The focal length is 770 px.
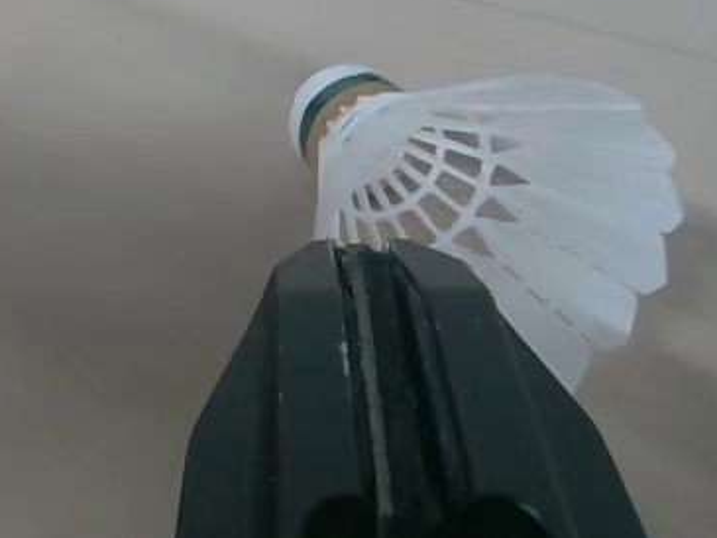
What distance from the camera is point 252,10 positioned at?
0.708 ft

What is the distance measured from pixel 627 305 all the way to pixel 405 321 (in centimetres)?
7.7

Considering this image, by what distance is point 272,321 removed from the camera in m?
0.073

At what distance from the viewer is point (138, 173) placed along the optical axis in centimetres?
17.5

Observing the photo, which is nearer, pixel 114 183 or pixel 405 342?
pixel 405 342

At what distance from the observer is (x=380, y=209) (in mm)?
150

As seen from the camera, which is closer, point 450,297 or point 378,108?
point 450,297

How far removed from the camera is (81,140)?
0.185m

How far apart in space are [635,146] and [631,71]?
1.51 inches

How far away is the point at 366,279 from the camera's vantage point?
0.080 meters

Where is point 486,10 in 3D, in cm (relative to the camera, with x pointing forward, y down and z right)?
(20.6, -7.0, 3.5)

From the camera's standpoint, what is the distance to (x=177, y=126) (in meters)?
0.186

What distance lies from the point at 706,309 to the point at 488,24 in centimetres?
9.8

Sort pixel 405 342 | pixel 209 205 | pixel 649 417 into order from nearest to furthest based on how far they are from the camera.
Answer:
pixel 405 342 → pixel 649 417 → pixel 209 205

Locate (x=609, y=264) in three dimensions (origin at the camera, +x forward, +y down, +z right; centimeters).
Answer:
(14.3, -0.1, 4.5)

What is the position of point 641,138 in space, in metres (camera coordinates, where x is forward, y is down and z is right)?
(0.156, -0.026, 0.056)

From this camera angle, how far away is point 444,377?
0.067 metres

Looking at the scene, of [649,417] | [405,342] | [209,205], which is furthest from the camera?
[209,205]

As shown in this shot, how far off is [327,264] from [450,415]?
0.024 m

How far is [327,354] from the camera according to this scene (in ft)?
0.222

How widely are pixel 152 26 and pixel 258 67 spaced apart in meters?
0.041

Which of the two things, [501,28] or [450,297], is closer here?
[450,297]

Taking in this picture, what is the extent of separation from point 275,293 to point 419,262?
0.053 ft
